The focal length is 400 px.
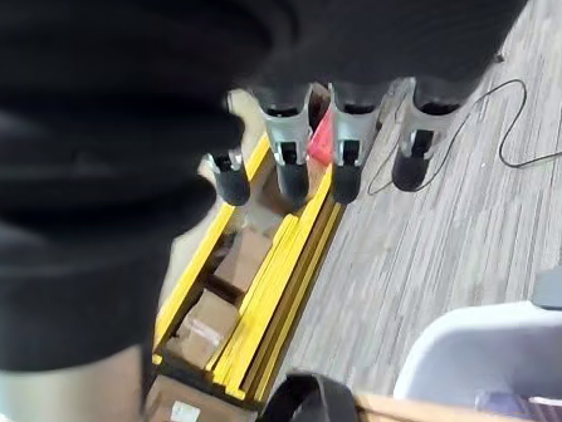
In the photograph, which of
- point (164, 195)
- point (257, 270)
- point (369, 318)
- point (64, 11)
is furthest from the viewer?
point (257, 270)

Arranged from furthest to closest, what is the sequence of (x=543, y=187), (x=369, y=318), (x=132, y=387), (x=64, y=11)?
(x=369, y=318)
(x=543, y=187)
(x=132, y=387)
(x=64, y=11)

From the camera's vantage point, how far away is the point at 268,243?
1.973 m

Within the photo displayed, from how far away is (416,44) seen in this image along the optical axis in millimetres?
93

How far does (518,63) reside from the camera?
145.3cm

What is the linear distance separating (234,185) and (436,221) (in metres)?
1.205

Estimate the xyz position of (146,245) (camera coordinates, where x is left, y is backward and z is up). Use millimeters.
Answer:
(31, -93, -8)

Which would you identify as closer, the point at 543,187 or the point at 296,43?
the point at 296,43

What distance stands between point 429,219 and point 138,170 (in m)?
1.403

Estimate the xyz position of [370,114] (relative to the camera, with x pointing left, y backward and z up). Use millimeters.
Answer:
(-34, -154, 36)

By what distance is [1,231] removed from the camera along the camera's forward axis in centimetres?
6.7

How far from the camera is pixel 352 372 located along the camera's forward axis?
4.038 ft

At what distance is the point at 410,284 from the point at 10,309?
1.257 meters

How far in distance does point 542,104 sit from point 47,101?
1.411m

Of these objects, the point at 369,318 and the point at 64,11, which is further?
the point at 369,318

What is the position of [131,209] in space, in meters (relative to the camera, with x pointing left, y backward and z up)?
(0.028, -0.075, 0.000)

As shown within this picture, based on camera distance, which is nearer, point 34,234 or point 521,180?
point 34,234

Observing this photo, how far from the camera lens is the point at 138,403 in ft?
0.465

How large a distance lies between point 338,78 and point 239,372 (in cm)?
170.1

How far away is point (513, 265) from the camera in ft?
2.978

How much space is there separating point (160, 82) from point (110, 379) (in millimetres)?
100

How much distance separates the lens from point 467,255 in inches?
42.37

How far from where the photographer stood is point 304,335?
1.726 meters
